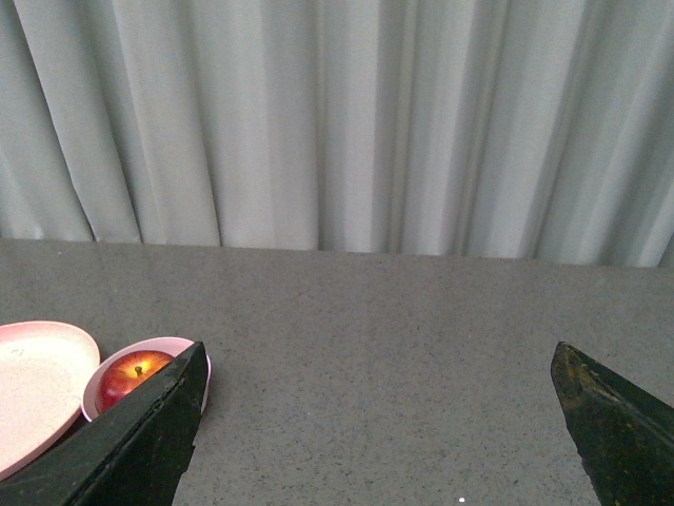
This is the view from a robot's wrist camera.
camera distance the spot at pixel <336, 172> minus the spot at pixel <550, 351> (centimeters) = 16.8
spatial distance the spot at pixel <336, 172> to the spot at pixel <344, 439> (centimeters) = 42.3
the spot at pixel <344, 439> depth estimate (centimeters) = 41.3
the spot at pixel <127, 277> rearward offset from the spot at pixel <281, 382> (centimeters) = 19.1
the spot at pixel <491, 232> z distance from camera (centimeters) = 73.6
